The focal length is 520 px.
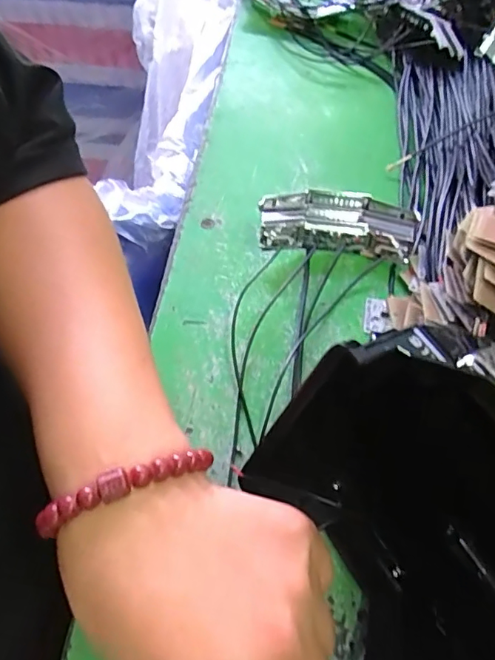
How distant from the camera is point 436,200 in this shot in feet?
1.150

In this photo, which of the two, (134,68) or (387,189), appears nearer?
(387,189)

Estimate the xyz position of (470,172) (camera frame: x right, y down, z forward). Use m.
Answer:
(0.155, -0.110, 0.359)

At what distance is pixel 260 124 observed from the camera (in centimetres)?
41.6

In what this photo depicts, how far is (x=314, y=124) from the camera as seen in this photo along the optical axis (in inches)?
16.22

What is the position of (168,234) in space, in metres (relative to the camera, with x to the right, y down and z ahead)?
(-0.058, -0.071, 0.386)

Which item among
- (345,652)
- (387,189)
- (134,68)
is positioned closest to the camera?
(345,652)

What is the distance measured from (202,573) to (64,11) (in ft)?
3.427

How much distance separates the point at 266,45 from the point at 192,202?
201 mm

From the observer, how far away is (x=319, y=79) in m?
0.439

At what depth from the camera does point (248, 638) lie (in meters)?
0.165

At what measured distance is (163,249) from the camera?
0.388 meters

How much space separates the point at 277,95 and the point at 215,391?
270 mm

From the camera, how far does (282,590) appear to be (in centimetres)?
17.6

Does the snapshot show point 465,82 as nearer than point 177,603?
No

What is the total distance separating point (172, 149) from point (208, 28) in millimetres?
211

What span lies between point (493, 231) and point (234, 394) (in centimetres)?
17.1

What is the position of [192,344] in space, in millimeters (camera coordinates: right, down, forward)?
(-32, 8, 311)

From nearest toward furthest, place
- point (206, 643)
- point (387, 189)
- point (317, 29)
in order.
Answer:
1. point (206, 643)
2. point (387, 189)
3. point (317, 29)

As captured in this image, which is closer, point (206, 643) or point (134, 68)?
point (206, 643)

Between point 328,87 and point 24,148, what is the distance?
10.98 inches

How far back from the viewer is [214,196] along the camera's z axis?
370mm

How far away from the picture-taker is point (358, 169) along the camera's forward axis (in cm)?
38.3
